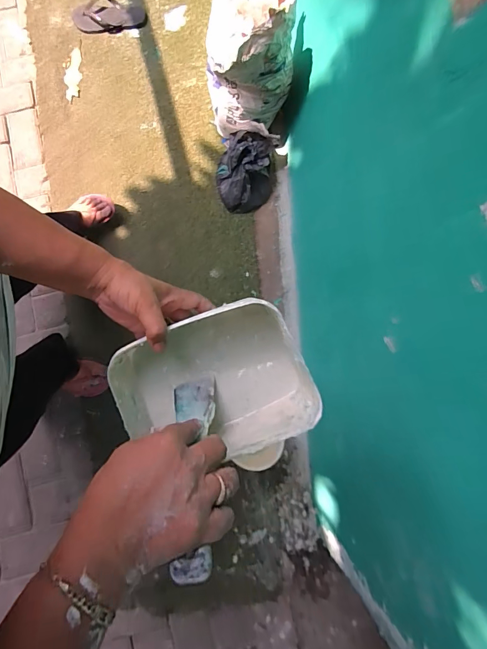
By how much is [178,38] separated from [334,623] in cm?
186.3

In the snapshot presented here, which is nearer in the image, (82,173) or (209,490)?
(209,490)

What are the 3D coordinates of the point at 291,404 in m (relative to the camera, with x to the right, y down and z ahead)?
(0.042, 0.077, 0.470)

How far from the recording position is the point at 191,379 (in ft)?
1.577

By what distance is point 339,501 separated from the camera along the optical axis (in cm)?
103.0

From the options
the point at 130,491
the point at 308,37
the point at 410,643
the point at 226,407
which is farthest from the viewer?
the point at 308,37

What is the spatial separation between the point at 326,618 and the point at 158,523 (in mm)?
1237

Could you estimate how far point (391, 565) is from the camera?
0.828m

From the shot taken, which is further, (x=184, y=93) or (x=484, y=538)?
(x=184, y=93)

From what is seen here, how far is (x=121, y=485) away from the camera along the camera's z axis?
31.0cm

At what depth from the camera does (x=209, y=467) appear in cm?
34.9

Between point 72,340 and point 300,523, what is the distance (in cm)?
82.0

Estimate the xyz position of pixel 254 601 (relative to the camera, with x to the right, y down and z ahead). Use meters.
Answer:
(-0.009, 0.708, 1.263)

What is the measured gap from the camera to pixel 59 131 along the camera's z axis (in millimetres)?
1074

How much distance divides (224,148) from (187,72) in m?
0.321

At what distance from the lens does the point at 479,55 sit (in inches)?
17.47

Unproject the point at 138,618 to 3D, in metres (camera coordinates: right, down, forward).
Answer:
(-0.320, 0.764, 1.220)

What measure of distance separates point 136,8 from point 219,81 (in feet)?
1.808

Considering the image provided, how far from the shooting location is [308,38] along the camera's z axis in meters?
0.935

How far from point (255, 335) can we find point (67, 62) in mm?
1246

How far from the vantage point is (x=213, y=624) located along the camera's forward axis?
1242 mm

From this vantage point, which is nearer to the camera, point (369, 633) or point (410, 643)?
point (410, 643)

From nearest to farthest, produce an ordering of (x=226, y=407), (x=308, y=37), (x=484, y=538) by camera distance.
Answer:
(x=226, y=407) < (x=484, y=538) < (x=308, y=37)
